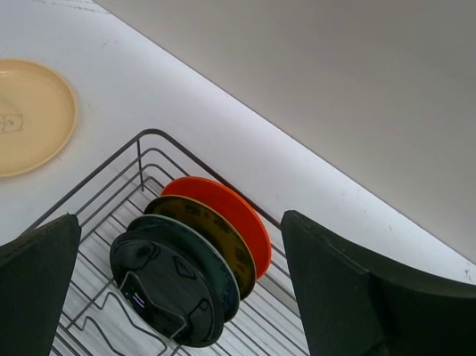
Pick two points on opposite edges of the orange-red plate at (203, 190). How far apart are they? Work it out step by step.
Actual span ≈ 12.6 cm
Edge pixels: (181, 178), (270, 256)
Span in pixels = sqrt((270 - 181)^2 + (256 - 178)^2) = 118 px
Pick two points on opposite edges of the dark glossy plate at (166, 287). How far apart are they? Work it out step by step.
Actual span ≈ 14.7 cm
Edge pixels: (116, 239), (216, 339)
Span in pixels = sqrt((216 - 116)^2 + (339 - 239)^2) = 141 px
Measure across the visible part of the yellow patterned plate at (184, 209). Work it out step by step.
Actual span ≈ 13.0 cm
Edge pixels: (163, 196), (255, 279)
Span in pixels = sqrt((255 - 163)^2 + (279 - 196)^2) = 124 px
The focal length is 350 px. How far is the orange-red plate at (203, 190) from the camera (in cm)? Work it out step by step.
Depth = focal length * actual span / span in pixels = 350 * 12.6 / 118 = 37.4 cm
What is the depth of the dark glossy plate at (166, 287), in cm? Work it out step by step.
Depth = focal length * actual span / span in pixels = 350 * 14.7 / 141 = 36.5 cm
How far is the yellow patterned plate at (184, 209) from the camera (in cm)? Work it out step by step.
Depth = focal length * actual span / span in pixels = 350 * 13.0 / 124 = 36.7 cm
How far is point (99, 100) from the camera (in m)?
0.557
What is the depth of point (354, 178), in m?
0.572
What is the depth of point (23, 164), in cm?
48.4
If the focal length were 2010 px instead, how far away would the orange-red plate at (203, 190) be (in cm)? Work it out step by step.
Depth = focal length * actual span / span in pixels = 2010 * 12.6 / 118 = 214.6 cm
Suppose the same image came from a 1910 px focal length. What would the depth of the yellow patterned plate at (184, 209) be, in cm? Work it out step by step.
Depth = focal length * actual span / span in pixels = 1910 * 13.0 / 124 = 200.2 cm
